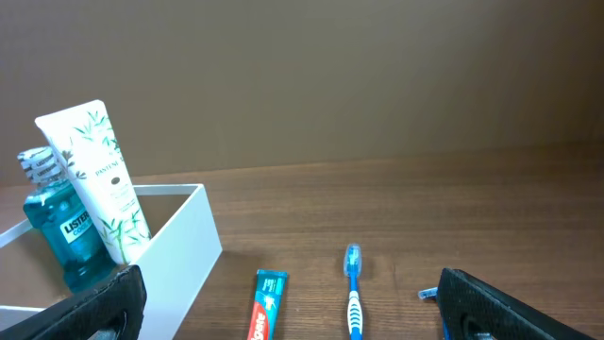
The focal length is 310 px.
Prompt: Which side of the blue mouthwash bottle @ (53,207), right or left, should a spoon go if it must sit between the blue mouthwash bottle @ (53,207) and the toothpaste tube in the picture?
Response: right

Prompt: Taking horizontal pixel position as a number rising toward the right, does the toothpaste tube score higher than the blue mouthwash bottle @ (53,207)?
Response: yes

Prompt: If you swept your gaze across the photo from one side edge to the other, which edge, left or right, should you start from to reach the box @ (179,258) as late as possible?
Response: right

